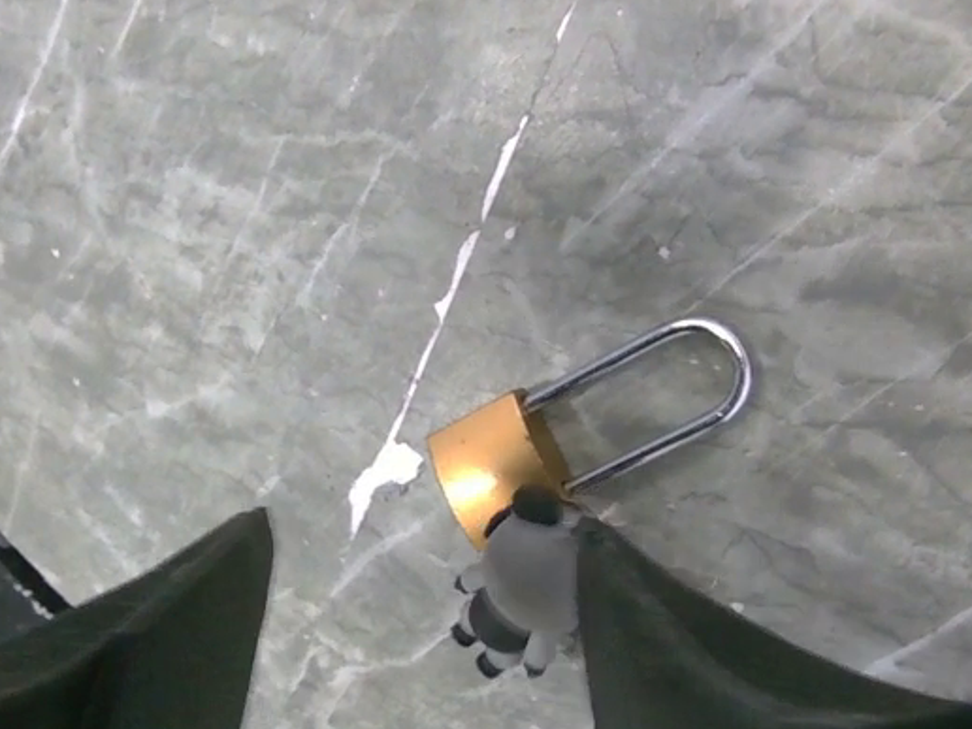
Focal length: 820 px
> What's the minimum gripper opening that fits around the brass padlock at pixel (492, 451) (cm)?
2.5
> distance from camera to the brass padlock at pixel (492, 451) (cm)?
18.2
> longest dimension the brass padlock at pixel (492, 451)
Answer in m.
0.071
